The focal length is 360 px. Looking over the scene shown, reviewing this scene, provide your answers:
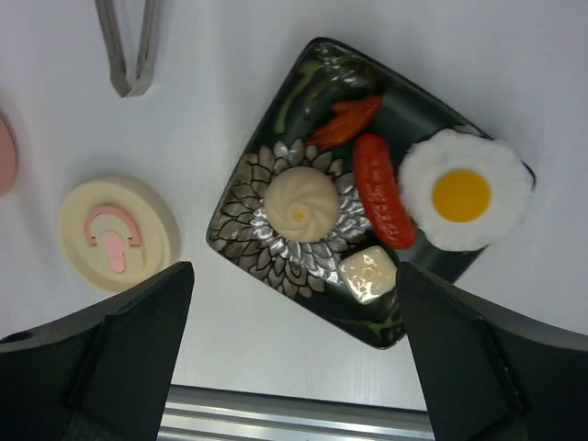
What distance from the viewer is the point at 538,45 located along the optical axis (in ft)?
0.802

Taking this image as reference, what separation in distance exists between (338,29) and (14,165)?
313 millimetres

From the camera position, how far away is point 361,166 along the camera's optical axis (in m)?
0.258

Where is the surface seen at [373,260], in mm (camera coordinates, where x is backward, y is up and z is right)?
(-282, -28, 59)

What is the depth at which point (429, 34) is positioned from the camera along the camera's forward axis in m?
0.252

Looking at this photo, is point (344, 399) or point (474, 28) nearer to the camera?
point (474, 28)

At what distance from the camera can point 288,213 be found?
0.263 meters

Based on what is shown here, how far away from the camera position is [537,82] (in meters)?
0.252

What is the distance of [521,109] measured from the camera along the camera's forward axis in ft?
0.850

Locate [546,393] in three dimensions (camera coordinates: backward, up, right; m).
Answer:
(-0.060, -0.029, 0.042)

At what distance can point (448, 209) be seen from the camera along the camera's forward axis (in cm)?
26.5

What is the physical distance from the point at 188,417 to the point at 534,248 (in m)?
0.397

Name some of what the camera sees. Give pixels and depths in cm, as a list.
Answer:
- pale bun (301, 204): 26.1 cm
- red sausage (381, 190): 25.9 cm
- pale cube (367, 273): 28.4 cm
- black plate (312, 69): 25.0 cm
- fried egg (464, 195): 25.8 cm

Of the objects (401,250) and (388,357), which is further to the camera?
(388,357)

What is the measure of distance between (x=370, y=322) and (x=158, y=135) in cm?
24.5

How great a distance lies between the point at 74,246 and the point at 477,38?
1.265 ft

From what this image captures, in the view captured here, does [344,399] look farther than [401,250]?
Yes

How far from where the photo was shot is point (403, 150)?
0.271 metres
